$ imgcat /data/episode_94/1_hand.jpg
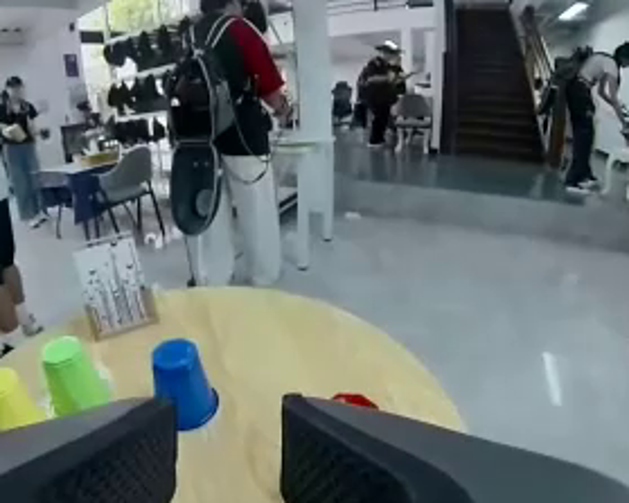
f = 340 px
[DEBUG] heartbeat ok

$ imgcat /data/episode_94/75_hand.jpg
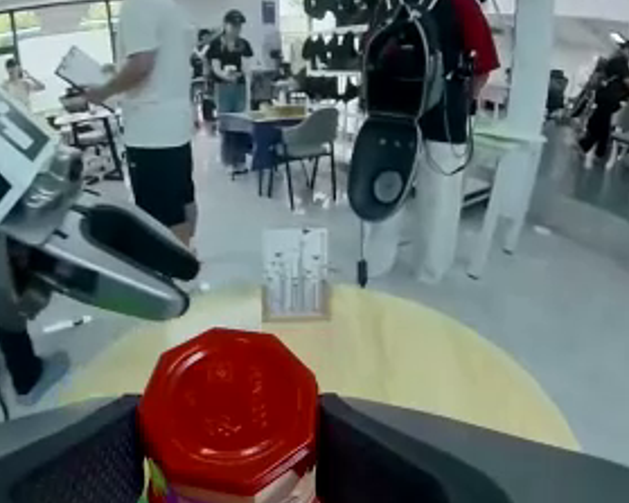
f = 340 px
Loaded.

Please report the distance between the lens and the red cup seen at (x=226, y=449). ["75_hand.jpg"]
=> 0.08m
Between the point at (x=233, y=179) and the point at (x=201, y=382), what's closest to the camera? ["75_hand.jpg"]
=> The point at (x=201, y=382)
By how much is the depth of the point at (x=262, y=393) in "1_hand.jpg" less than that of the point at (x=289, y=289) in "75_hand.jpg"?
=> 0.12m
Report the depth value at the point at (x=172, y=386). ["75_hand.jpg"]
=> 0.09m
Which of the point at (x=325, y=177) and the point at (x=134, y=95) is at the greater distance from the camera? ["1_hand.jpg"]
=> The point at (x=134, y=95)
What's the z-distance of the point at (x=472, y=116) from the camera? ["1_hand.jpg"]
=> 4.15m
